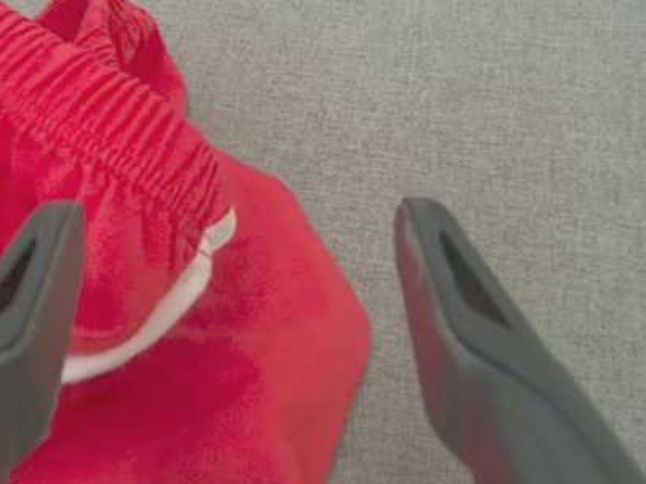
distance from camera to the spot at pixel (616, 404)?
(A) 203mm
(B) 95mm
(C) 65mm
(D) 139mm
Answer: (A) 203mm
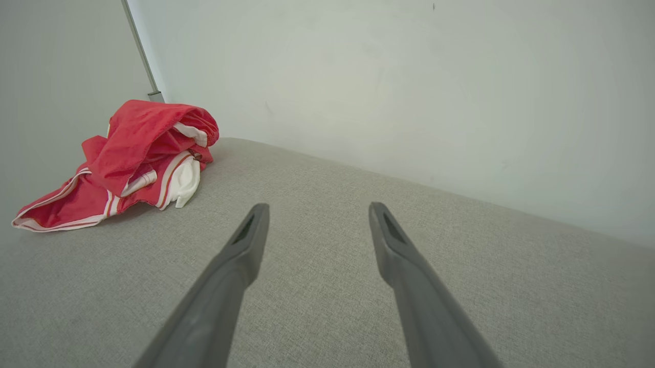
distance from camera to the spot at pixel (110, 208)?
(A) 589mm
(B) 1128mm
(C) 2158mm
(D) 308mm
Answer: (D) 308mm
